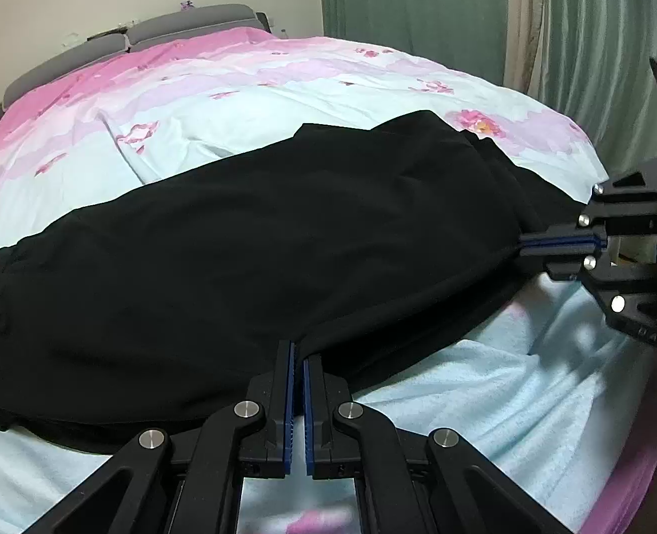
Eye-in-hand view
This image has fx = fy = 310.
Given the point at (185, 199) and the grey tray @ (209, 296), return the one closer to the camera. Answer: I don't see the grey tray anywhere in the frame.
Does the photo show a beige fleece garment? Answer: No.
Where in the image do you see the grey headboard, and how far from the camera (in m)? Answer: (141, 38), 1.25 metres
